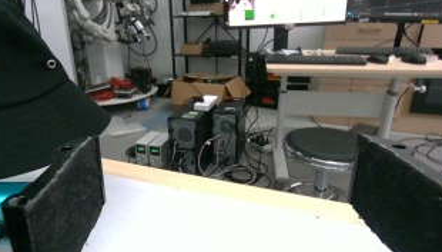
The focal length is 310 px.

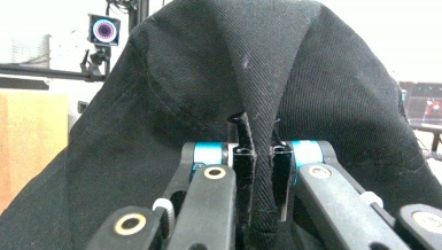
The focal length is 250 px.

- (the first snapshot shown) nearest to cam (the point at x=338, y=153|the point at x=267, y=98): the point at x=338, y=153
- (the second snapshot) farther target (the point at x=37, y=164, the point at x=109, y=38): the point at x=37, y=164
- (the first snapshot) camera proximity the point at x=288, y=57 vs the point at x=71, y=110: the point at x=71, y=110
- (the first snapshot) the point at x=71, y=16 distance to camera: 257.0 cm
